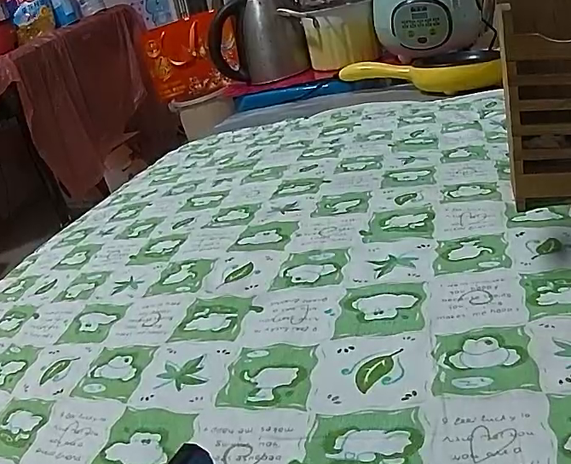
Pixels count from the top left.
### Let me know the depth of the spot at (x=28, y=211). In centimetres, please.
238.8 centimetres

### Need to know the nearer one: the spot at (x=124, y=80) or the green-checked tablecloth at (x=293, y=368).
The green-checked tablecloth at (x=293, y=368)

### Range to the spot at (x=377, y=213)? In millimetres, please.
362 millimetres

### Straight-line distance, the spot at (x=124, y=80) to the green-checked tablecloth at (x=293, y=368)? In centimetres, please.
204.8 centimetres

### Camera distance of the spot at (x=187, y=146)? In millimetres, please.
771 millimetres

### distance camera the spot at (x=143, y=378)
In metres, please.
0.250 metres

